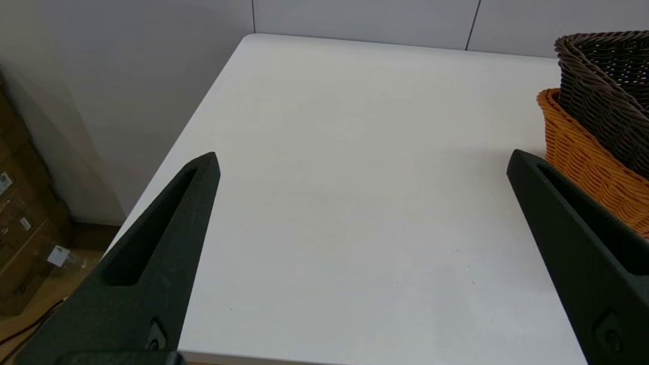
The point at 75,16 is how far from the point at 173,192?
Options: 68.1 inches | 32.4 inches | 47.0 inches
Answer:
32.4 inches
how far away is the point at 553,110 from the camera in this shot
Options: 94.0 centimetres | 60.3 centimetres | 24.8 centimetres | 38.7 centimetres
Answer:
38.7 centimetres
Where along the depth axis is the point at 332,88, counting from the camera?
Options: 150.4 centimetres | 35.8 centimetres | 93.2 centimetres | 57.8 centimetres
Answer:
57.8 centimetres
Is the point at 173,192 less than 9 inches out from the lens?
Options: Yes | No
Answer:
Yes
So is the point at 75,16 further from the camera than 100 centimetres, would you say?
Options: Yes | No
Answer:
No
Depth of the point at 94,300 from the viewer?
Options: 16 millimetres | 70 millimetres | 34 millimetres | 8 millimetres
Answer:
70 millimetres
